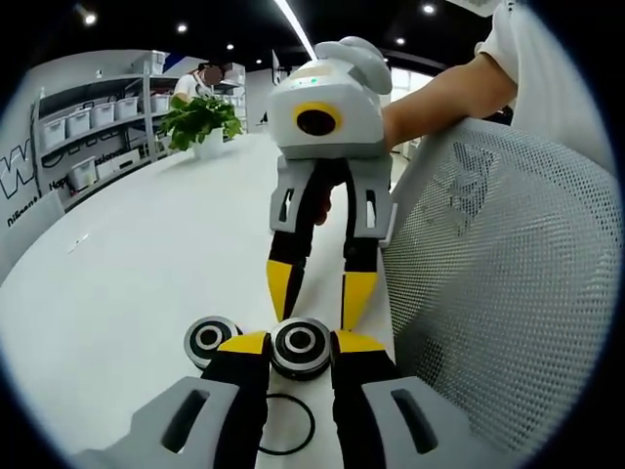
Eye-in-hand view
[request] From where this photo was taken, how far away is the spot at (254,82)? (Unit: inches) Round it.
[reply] Its depth is about 169 in.
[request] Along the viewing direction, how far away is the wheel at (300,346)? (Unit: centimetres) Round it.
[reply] About 12 cm from the camera.
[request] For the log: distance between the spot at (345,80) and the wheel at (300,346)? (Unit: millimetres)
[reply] About 158 mm.
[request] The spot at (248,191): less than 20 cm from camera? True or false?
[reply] false
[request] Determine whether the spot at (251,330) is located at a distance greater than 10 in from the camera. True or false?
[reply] false
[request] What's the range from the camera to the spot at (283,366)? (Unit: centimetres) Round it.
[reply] About 11 cm.
